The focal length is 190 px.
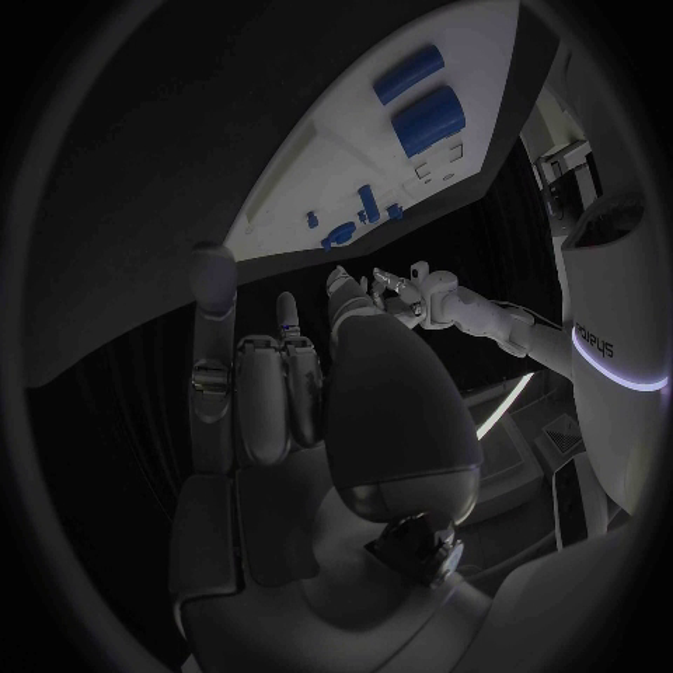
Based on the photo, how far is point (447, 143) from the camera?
0.149 metres

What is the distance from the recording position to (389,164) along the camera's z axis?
0.645 ft

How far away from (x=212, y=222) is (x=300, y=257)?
29.7cm

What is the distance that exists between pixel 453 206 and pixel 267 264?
0.664m

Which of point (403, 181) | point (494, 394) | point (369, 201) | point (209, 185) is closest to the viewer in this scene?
point (209, 185)

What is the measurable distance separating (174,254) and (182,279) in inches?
2.95

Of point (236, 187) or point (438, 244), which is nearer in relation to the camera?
point (236, 187)

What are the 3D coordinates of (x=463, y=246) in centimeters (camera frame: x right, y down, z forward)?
(94.0, -51.3, 110.2)

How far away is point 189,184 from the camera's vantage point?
0.108m

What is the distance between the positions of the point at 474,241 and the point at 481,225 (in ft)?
0.426

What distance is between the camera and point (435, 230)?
1.087 metres

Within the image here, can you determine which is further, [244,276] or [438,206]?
[438,206]

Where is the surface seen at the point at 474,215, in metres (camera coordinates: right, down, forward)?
(1.068, -0.723, 1.066)

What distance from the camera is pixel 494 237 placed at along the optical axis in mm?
1018

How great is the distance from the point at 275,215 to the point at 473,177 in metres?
0.456

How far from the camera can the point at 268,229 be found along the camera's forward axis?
0.771 ft

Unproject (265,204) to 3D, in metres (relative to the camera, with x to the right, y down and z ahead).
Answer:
(-0.064, -0.101, 0.157)

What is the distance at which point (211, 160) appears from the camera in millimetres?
102

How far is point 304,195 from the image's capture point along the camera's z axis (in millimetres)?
177

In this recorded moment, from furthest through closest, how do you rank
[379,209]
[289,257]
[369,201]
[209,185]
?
[289,257], [379,209], [369,201], [209,185]

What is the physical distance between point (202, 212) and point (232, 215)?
37 mm

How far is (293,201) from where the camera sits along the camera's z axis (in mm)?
176

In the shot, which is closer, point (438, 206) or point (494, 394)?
point (438, 206)
